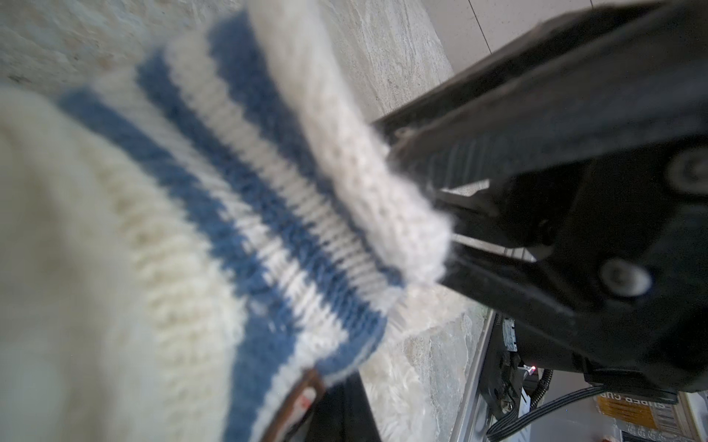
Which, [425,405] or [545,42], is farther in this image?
[425,405]

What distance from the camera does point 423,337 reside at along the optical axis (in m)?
0.230

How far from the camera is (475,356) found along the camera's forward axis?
0.277 metres

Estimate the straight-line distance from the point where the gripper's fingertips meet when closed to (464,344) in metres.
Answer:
0.230

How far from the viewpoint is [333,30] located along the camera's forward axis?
0.803 feet

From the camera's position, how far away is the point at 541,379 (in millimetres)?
348

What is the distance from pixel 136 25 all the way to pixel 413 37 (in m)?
0.347

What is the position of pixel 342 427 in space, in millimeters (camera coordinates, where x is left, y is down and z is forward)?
(0, 46, 63)

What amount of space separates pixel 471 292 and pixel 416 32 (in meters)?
0.432

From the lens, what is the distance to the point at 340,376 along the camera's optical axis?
0.074 meters

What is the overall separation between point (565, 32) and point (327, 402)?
0.353 feet

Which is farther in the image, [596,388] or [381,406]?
[596,388]

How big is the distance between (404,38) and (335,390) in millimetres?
405

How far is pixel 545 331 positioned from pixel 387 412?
0.160m

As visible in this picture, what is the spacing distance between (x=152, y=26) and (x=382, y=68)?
223 mm

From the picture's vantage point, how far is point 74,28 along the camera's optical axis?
0.395ft

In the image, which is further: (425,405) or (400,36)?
(400,36)

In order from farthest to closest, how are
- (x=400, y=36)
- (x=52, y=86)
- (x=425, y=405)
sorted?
(x=400, y=36) → (x=425, y=405) → (x=52, y=86)

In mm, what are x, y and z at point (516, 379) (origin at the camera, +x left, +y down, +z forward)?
(-210, 161, 295)

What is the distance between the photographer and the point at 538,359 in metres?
0.292

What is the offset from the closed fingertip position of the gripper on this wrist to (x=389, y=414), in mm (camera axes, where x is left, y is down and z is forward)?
(-37, 75, 92)

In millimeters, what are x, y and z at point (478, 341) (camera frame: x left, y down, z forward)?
(-161, 117, 290)

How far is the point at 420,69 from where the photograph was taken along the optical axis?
1.146ft

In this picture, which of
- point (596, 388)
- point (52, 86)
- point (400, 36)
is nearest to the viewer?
point (52, 86)

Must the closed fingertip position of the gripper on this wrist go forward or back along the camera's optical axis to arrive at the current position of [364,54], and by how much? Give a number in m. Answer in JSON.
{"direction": "forward", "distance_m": 0.175}

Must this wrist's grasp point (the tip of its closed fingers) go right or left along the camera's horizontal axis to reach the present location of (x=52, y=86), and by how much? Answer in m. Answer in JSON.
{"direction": "left", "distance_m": 0.129}

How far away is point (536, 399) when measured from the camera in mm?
331
